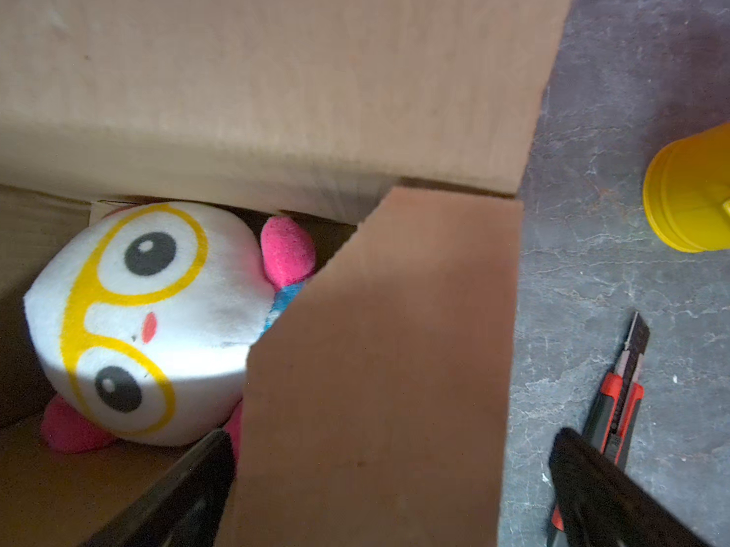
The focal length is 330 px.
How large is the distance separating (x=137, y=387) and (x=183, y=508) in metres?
0.09

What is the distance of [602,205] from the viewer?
26.4 centimetres

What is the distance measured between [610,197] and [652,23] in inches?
5.89

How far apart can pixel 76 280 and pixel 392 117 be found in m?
0.17

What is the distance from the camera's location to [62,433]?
17.4 centimetres

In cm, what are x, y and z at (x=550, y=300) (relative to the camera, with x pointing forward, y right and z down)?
(26.3, 15.3, 2.1)

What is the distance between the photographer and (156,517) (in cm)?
7.4

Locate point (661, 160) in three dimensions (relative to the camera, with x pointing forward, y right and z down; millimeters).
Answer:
(255, 246, -88)

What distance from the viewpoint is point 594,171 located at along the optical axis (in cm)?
26.3

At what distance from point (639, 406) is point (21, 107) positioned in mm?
385

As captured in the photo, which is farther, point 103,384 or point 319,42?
point 103,384

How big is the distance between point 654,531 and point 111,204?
25.8 cm

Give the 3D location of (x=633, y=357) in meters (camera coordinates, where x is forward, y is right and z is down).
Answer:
(0.260, 0.222, 0.065)

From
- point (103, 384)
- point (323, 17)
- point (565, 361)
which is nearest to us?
point (323, 17)

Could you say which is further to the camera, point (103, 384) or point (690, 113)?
point (690, 113)

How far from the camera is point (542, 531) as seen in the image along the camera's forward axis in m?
0.27

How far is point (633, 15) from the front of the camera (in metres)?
0.26

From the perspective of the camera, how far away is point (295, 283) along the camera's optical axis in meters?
0.18

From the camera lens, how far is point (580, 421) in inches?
10.48

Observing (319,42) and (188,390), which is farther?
(188,390)

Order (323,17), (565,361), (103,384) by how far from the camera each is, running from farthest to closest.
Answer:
(565,361)
(103,384)
(323,17)

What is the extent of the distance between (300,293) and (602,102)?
319 mm

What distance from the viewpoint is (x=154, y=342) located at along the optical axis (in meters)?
0.15
